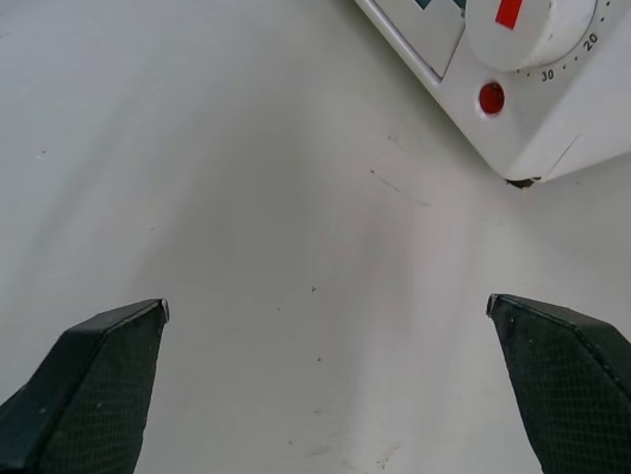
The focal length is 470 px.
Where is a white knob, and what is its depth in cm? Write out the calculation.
Location: (529, 24)
Edge pixels: (467, 34), (582, 34)
Size in the image = 582 - 467 = 115 px
Physical size ~ 3.5 cm
Depth = focal length * physical size / size in the image = 470 * 3.5 / 115 = 14.3 cm
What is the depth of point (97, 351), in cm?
6.9
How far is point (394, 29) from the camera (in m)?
0.208
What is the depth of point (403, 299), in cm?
18.6
